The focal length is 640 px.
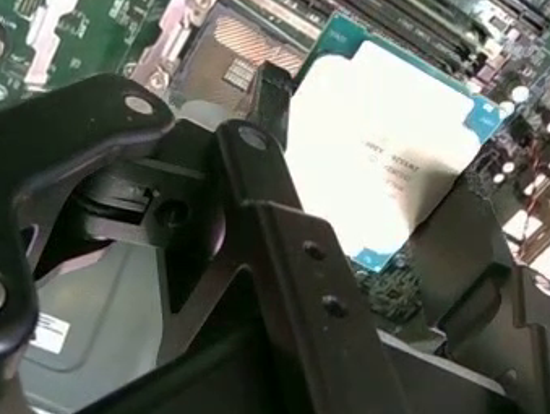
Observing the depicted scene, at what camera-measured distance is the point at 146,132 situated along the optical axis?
0.338 feet

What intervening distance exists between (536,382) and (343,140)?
70 mm

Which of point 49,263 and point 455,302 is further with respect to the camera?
point 455,302

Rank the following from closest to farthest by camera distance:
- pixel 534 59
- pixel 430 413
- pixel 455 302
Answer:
pixel 430 413 < pixel 455 302 < pixel 534 59

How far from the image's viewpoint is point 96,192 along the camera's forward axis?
4.08 inches

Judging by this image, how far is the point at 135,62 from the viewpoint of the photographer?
1.012ft

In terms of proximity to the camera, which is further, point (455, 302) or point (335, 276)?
point (455, 302)

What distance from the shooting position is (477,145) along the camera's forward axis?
0.144 m

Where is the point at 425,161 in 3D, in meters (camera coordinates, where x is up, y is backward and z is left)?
(0.010, -0.145, -0.034)

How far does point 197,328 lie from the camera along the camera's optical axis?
0.327ft

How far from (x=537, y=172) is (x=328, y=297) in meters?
0.264

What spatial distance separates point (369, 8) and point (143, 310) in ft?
0.559

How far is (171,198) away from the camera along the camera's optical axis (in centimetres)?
10.8

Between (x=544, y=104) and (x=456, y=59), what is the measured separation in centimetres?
5.4

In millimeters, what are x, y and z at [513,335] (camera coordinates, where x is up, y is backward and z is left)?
(-21, -106, -40)

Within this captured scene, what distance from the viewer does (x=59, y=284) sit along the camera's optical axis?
0.281 meters

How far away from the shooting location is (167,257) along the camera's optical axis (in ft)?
0.367

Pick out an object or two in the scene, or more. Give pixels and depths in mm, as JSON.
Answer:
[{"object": "cpu", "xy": [383, 155], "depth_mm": 144}]
